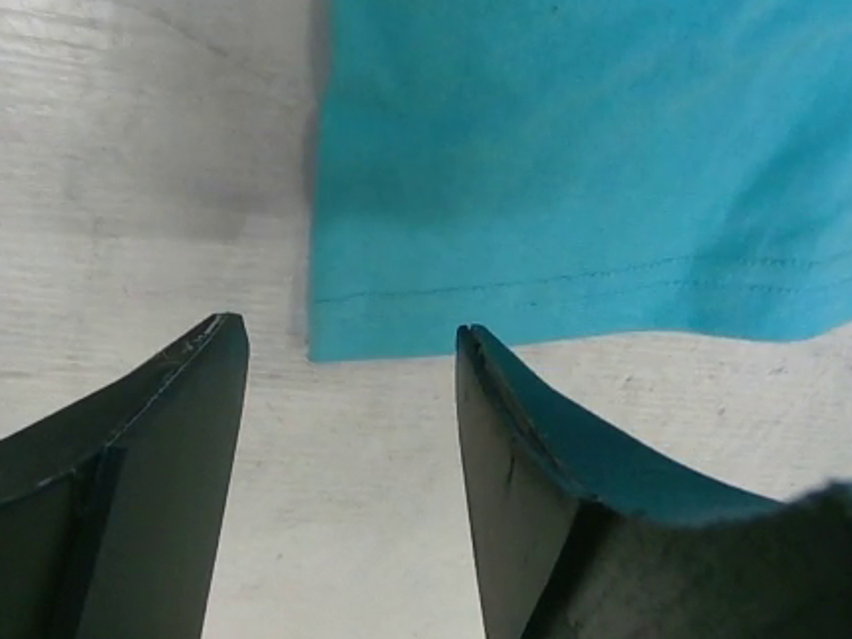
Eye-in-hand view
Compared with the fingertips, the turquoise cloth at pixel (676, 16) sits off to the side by 63 millimeters to the right.
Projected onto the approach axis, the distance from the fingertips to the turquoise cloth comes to 50 millimeters.
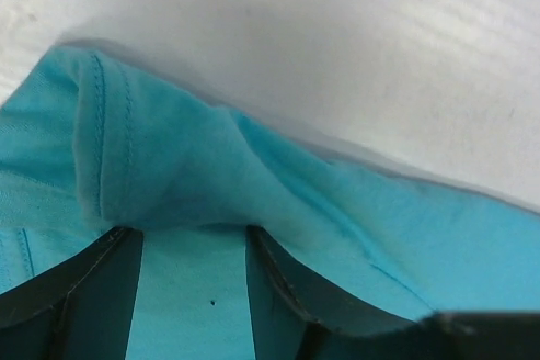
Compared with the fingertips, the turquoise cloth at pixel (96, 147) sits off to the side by 27 millimeters to the left.
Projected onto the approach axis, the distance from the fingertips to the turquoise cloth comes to 6 millimeters.
